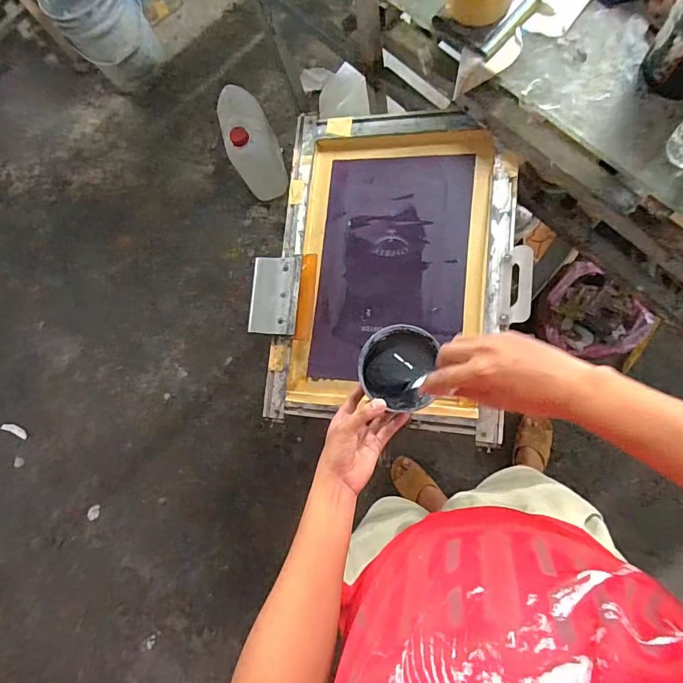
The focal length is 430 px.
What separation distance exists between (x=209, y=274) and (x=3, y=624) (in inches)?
51.26

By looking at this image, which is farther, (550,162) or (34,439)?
(34,439)

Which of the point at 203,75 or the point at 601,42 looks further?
the point at 203,75

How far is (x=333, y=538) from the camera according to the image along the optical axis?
48.6cm

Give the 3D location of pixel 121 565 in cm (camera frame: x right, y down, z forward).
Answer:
(-68.6, 69.9, 135.1)

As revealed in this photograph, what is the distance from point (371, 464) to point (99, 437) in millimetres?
1271

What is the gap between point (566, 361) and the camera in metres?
0.391

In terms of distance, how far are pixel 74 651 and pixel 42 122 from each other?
1.835 m

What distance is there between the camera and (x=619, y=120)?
58.7 cm

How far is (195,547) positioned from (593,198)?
140.7 cm

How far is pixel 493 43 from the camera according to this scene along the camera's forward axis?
2.042ft

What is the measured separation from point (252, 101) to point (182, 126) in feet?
1.497

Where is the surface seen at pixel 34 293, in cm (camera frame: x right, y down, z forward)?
(-113.2, -17.9, 159.9)

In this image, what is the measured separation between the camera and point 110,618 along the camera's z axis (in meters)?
1.338

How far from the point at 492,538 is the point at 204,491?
122.4 centimetres

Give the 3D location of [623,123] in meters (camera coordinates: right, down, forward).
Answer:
(0.382, -0.295, 0.586)

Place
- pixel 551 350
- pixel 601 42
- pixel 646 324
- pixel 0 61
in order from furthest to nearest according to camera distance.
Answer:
pixel 0 61 > pixel 646 324 > pixel 601 42 > pixel 551 350

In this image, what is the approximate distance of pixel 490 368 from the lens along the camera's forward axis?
402 millimetres

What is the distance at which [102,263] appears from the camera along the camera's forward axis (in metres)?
1.651

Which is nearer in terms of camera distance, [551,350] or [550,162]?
[551,350]

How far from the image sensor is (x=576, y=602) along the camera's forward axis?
28.6cm

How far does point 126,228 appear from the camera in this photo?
1.679 meters

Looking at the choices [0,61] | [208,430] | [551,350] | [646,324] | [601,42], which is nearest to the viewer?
[551,350]
